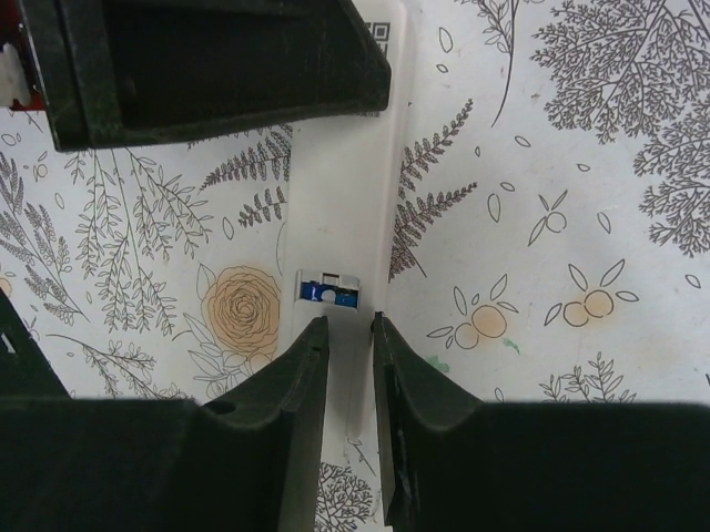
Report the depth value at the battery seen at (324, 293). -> 153 millimetres.
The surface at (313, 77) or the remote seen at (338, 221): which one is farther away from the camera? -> The remote seen at (338, 221).
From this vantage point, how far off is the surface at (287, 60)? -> 103 millimetres.
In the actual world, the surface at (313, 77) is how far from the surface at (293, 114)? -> 11 millimetres.
